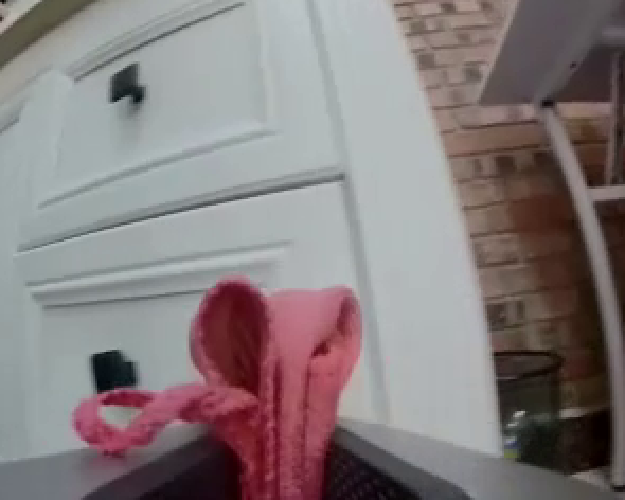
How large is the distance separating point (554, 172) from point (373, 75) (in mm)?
661

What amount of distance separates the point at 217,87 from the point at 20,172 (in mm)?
230

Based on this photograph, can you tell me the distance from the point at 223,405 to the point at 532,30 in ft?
1.963

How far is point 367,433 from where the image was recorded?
0.279 ft

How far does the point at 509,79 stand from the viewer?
0.501 m

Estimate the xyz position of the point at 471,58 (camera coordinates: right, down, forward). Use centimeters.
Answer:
(40.1, -47.5, 69.5)

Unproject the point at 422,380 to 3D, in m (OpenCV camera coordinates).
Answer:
(0.051, 0.059, 0.137)

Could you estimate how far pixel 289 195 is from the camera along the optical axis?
170 mm

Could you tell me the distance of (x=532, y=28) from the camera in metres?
0.377

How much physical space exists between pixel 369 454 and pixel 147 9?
0.374 metres

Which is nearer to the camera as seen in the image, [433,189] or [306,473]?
[306,473]

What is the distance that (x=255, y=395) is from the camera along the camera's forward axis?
0.080m

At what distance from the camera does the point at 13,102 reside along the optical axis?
10.94 inches

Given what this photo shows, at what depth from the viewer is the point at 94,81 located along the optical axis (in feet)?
0.792

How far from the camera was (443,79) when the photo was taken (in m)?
0.696

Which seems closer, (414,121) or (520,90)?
(414,121)

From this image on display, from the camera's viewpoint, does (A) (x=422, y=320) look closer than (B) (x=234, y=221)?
Yes

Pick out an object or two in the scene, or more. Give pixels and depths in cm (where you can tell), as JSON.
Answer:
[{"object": "cabinet", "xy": [210, 189], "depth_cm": 18.1}, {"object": "small bin", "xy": [537, 409]}, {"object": "cloth", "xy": [278, 414], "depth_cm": 7.9}, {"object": "brick wall", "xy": [462, 47], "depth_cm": 70.4}]
